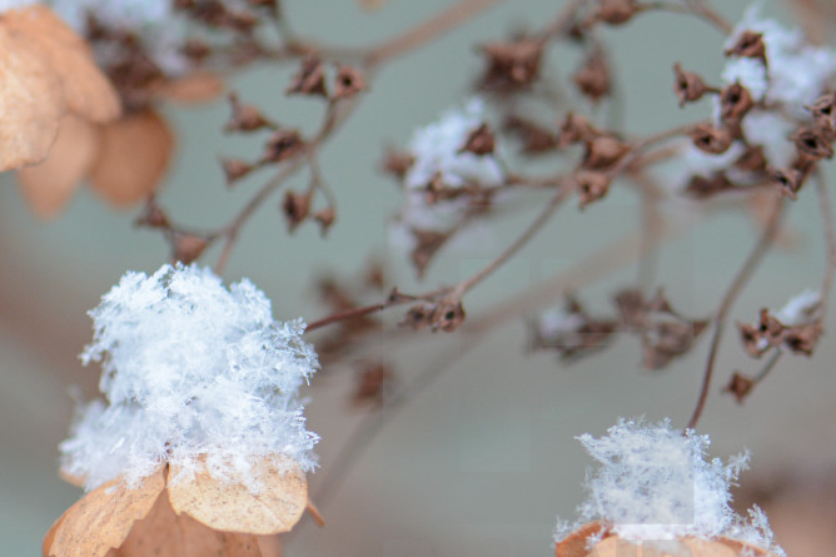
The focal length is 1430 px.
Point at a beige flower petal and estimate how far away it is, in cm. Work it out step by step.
Location: (243, 500)
Edges: (169, 495), (314, 507)
Size in pixels = √((314 − 169)² + (507 − 495)²) = 145 px
Real size ≈ 1.4 cm
Distance = focal length × real size / size in pixels = 1430 × 1.4 / 145 = 13.8 cm
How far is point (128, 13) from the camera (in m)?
0.19
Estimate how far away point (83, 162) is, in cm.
18.2
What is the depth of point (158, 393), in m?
0.14
